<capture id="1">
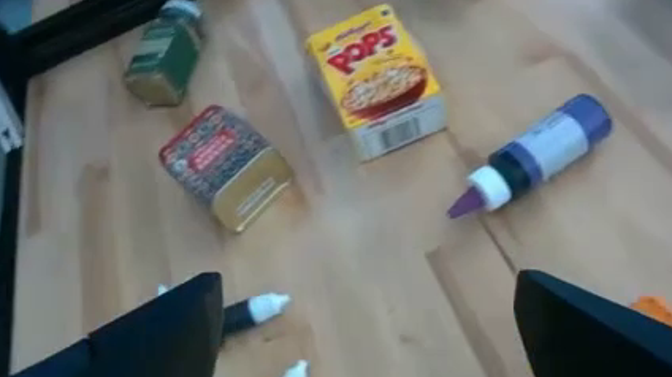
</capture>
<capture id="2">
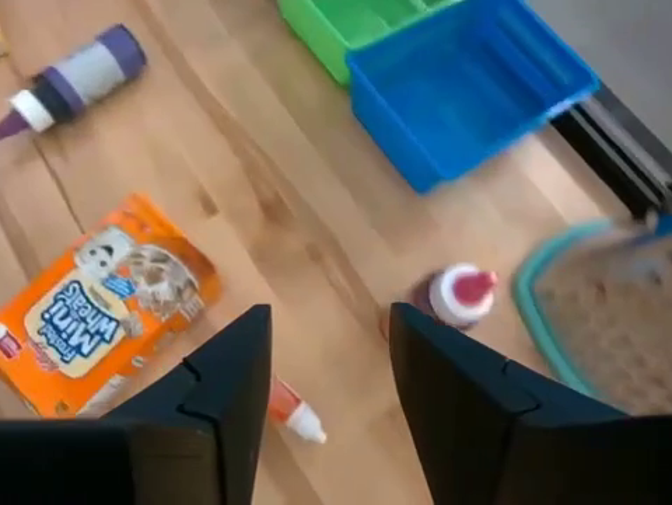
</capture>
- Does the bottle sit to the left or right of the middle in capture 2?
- left
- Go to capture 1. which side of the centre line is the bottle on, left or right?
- right
